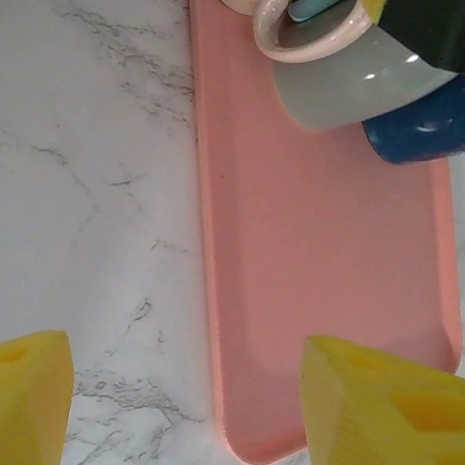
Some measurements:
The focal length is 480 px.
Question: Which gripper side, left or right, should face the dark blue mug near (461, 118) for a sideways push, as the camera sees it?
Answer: right

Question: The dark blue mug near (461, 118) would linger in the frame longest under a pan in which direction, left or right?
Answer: right

